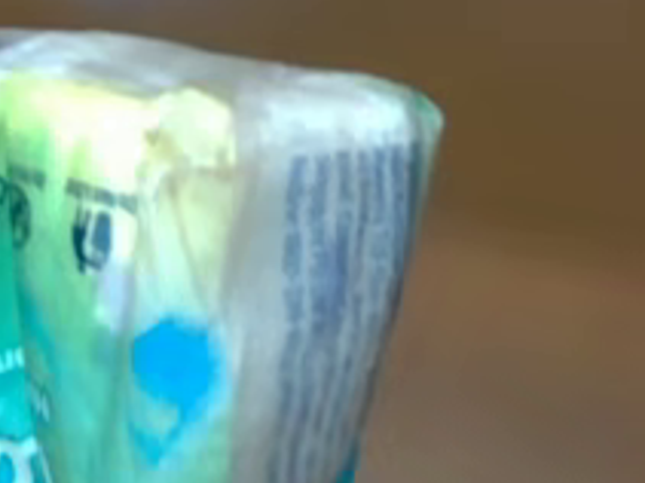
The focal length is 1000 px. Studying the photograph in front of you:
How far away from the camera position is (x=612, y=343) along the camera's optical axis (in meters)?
0.519

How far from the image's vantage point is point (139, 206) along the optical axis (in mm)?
65

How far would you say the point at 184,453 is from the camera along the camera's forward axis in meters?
0.067

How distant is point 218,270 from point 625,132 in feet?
1.597

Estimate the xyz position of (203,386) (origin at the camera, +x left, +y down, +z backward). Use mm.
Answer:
(8, 10, -67)

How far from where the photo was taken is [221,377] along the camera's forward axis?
67mm

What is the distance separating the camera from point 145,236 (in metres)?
0.065

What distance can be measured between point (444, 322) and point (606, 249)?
0.322 ft

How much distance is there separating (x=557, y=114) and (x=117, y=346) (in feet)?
1.565

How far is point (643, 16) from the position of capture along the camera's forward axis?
18.15 inches

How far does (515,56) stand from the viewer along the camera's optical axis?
49.3 cm

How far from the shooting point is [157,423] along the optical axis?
0.219 ft

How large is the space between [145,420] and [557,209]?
51.6 centimetres

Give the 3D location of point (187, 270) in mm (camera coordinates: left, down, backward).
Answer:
(9, 2, -65)

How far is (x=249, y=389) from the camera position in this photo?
0.230 ft

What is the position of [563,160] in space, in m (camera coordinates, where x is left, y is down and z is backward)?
(-0.125, -0.041, -0.549)
